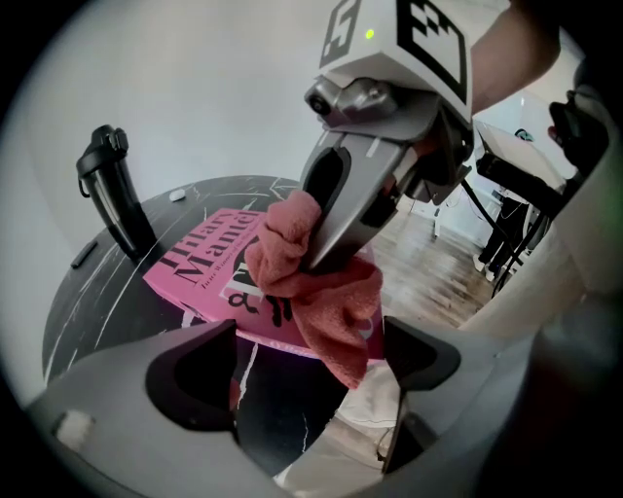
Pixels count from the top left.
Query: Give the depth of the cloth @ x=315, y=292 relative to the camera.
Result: 0.115 meters
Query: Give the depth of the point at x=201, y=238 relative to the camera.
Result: 0.158 meters
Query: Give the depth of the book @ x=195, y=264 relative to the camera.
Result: 0.127 meters
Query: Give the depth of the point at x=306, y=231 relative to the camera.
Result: 0.112 meters
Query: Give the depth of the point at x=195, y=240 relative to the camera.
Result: 0.155 meters
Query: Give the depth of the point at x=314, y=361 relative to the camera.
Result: 0.103 meters
